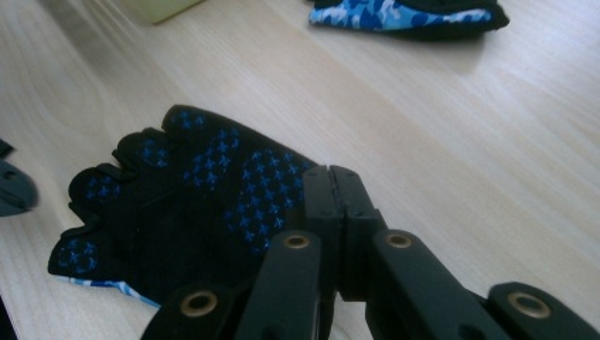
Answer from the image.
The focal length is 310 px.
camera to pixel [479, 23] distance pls 17.2 cm
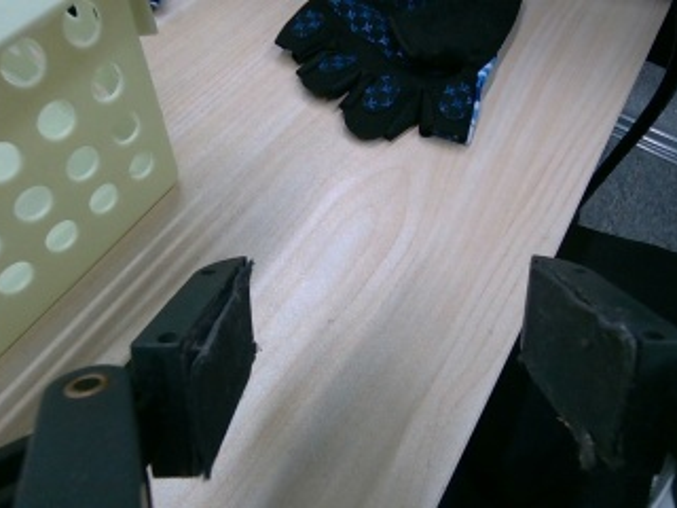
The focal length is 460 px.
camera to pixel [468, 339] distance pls 14.2 cm
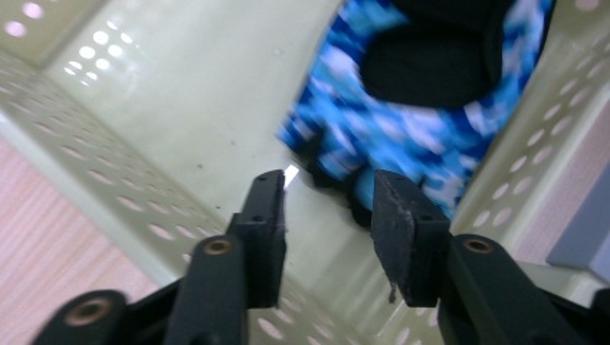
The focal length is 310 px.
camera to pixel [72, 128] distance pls 14.3 cm
